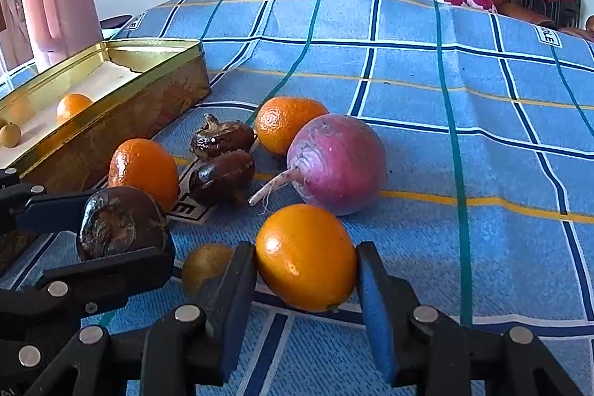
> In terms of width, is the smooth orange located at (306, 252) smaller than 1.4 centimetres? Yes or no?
No.
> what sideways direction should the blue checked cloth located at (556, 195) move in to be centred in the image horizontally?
left
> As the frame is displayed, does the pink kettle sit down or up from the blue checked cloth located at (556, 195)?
up
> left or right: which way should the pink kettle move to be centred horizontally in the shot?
right
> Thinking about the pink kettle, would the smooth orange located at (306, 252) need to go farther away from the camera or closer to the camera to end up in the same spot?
farther
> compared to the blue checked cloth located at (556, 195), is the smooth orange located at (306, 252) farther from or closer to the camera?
closer
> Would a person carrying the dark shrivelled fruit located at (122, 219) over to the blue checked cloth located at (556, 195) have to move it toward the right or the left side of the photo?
right
